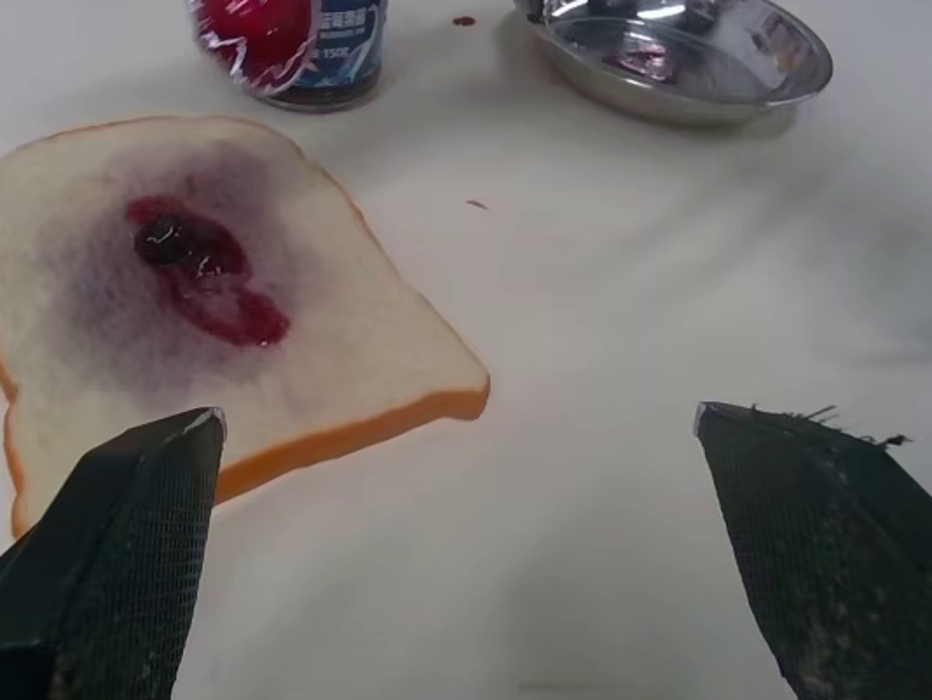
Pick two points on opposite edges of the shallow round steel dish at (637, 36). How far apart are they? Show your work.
True span ≈ 13.8 cm
Edge pixels: (513, 3), (826, 87)
Apparent span = √((826 − 513)² + (87 − 3)²) = 324 px
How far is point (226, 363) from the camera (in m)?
0.164
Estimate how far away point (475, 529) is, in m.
0.158
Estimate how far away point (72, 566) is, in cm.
6.1
